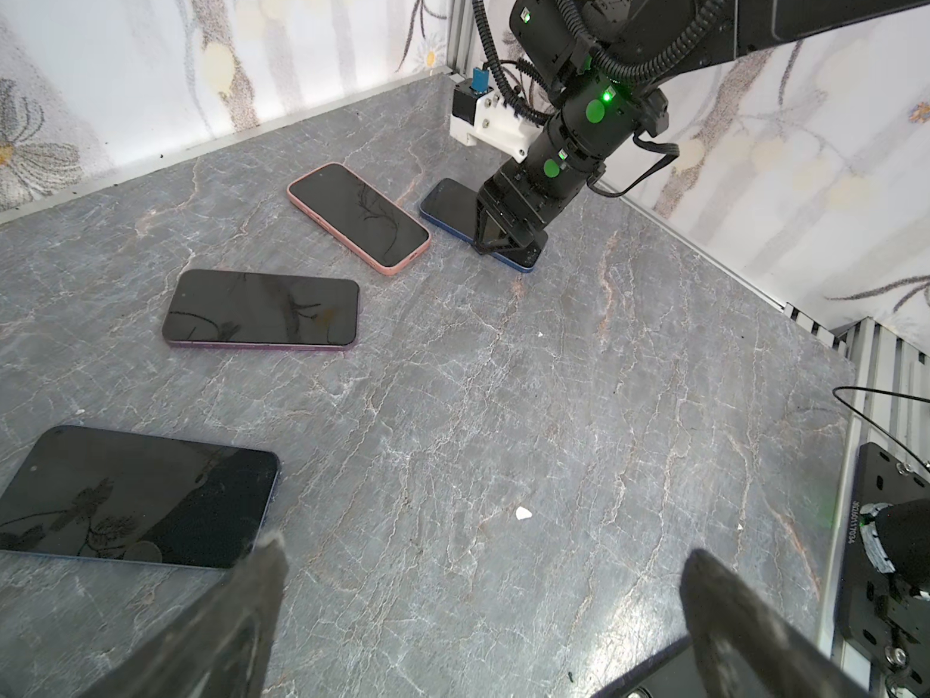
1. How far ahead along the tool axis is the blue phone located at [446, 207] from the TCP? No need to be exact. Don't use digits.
Forty-two centimetres
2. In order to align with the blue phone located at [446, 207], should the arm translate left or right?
Left
